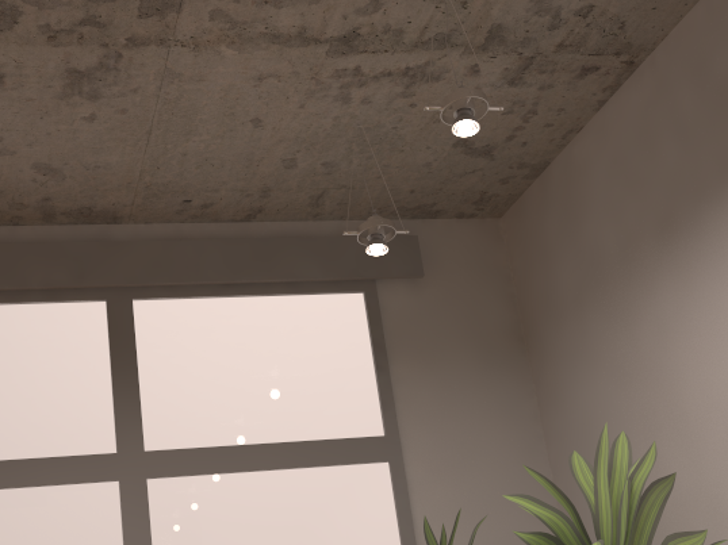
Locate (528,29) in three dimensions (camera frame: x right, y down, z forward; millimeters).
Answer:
(499, -742, 3698)

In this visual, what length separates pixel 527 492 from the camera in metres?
4.64

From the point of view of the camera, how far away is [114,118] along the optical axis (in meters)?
3.82

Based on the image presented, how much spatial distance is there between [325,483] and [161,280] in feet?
3.22

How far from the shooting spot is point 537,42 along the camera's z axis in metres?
3.78

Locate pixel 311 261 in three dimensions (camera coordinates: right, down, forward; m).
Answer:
(-0.21, -0.04, 4.70)

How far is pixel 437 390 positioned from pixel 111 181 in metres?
1.50

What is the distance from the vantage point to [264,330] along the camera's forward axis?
458cm

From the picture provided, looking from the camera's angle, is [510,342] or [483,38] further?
[510,342]

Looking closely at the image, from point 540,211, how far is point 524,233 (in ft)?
0.56

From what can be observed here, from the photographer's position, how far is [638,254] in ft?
13.3

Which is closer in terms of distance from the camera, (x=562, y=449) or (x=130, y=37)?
(x=130, y=37)

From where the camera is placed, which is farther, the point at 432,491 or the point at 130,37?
the point at 432,491

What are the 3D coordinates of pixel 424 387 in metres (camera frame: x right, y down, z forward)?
(0.23, 0.45, 4.68)

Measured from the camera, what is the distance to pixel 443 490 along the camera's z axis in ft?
14.9

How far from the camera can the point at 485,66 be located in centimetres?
387

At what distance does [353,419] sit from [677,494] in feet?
4.10

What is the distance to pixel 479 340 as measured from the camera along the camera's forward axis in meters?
4.83

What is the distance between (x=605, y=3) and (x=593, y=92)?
0.56 m

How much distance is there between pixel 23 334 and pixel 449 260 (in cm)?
174

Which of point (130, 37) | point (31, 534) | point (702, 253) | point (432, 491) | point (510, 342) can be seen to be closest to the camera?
point (130, 37)

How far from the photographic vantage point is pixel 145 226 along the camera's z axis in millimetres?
4610

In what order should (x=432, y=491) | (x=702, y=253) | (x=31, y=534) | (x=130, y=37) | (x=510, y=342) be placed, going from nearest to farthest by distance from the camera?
(x=130, y=37) < (x=702, y=253) < (x=31, y=534) < (x=432, y=491) < (x=510, y=342)
